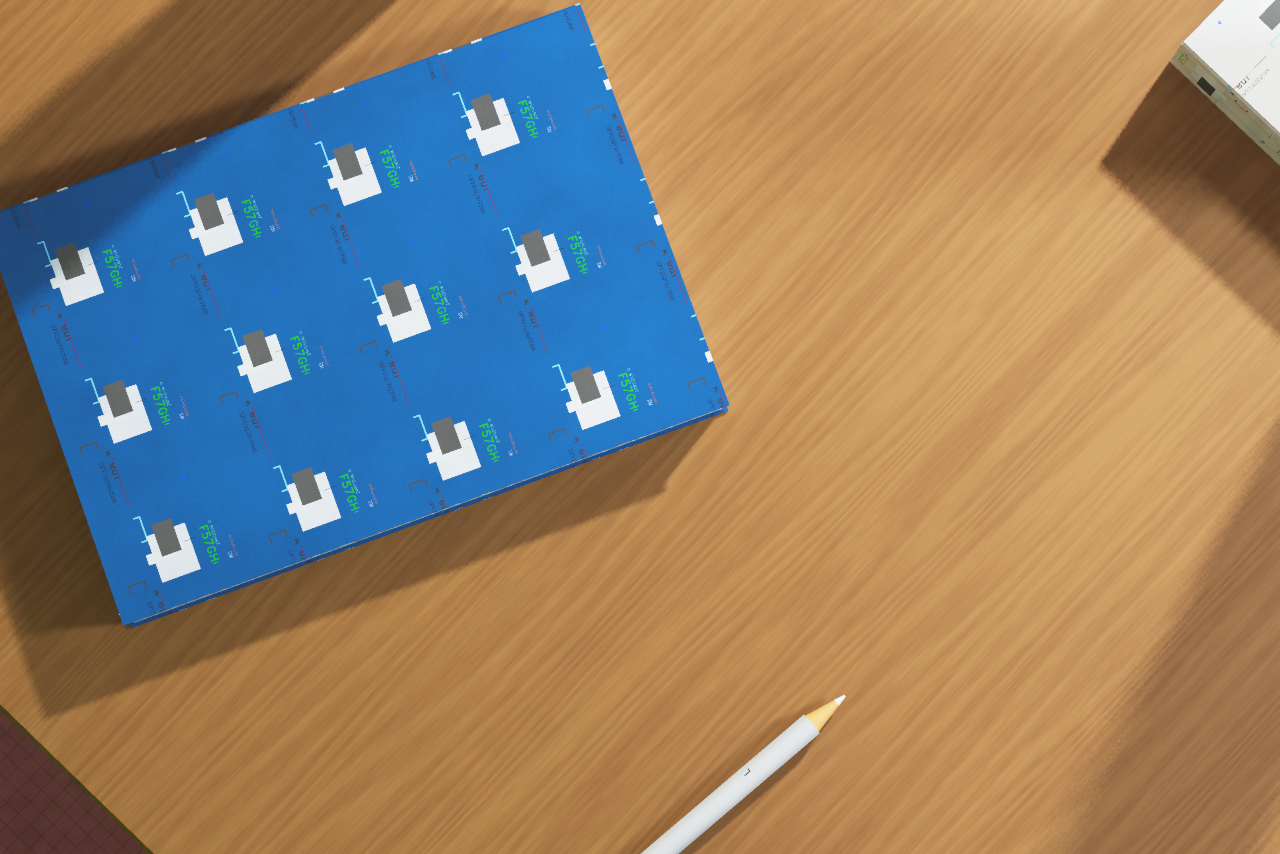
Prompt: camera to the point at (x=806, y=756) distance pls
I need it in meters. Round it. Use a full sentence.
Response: The distance from the camera to the point at (x=806, y=756) comes out to 1.18 m.

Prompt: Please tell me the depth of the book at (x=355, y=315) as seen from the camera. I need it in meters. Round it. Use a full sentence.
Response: By my estimate, the book at (x=355, y=315) is 1.18 m from the camera.

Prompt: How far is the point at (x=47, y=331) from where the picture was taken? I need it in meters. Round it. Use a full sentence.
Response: By my estimate, the point at (x=47, y=331) is 1.18 m from the camera.

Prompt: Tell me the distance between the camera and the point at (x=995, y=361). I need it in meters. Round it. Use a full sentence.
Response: Measured from the camera, the point at (x=995, y=361) is 1.20 m away.

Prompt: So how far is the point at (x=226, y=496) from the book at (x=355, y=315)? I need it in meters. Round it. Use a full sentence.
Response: The 3D distance between the point at (x=226, y=496) and the book at (x=355, y=315) comes to 0.08 m.

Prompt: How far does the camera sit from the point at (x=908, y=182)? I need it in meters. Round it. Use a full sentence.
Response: In camera coordinates, the point at (x=908, y=182) has a depth of 1.20 m.

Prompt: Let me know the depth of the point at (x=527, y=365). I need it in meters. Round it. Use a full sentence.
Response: The range from the camera to the point at (x=527, y=365) is 1.18 m.

